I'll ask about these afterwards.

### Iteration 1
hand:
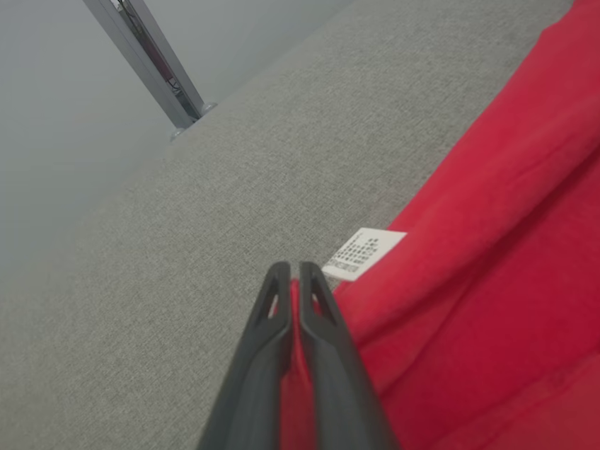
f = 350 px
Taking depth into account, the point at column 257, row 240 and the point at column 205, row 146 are 14.4 centimetres apart.
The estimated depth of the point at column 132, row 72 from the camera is 54.6 centimetres.
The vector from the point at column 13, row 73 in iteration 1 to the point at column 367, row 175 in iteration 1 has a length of 51.2 centimetres.

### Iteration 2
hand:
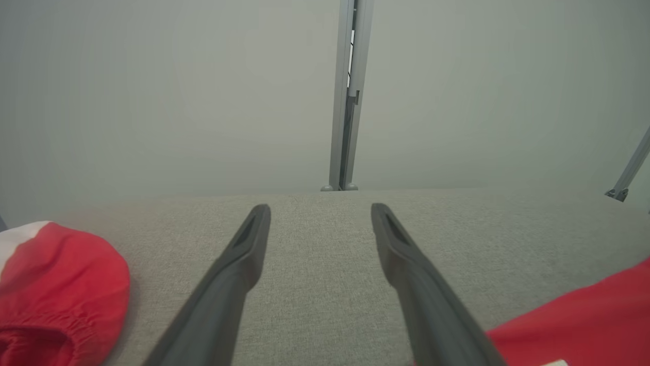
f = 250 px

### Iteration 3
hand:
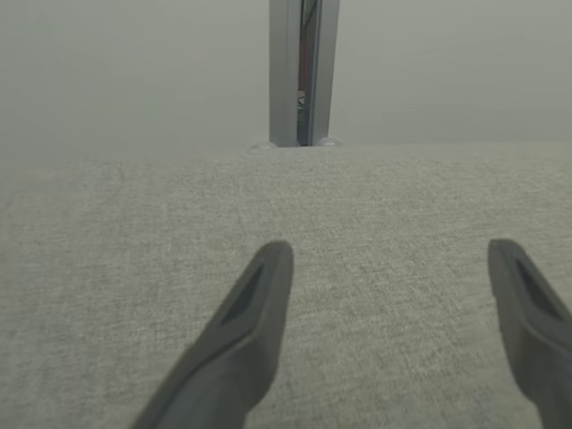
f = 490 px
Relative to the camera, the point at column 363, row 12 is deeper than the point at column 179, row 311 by 36.2 centimetres.
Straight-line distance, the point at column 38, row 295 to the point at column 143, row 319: 3.4 centimetres.
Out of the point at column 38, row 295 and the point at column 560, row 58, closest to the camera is the point at column 38, row 295.
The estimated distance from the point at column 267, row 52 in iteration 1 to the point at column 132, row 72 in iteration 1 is 24.6 centimetres.

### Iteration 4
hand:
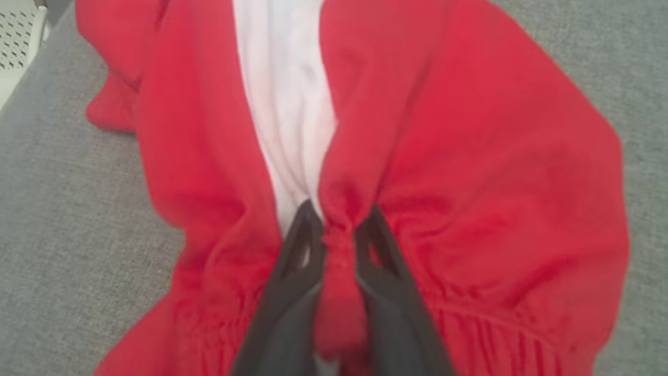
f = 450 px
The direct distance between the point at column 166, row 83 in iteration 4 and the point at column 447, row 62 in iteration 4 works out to 8.6 centimetres.
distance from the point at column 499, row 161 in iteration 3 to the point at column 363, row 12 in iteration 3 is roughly 30.6 centimetres
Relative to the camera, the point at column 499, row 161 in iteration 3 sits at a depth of 27.4 centimetres.
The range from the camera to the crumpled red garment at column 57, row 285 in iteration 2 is 18.0 centimetres.
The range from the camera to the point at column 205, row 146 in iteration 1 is 32.0 centimetres.
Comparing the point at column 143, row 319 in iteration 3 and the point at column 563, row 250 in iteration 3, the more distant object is the point at column 563, row 250 in iteration 3.
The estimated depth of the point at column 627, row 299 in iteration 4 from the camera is 14.8 centimetres.
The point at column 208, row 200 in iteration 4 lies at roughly 12.6 centimetres from the camera.
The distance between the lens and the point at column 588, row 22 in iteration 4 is 19.6 centimetres.
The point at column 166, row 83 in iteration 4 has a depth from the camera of 13.9 centimetres.
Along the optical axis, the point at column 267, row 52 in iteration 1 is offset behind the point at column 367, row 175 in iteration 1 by 44.8 centimetres.
